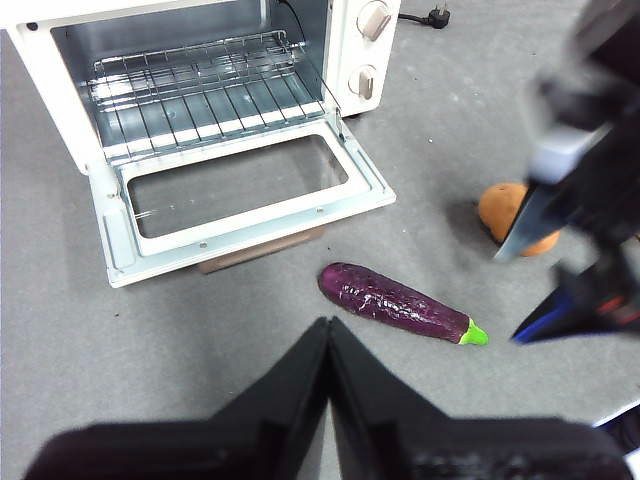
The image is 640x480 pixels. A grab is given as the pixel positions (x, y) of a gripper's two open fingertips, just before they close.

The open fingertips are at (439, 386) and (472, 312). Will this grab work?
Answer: No

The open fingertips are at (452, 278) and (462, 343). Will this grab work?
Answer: No

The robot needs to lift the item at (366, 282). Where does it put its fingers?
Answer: [[385, 336], [411, 286]]

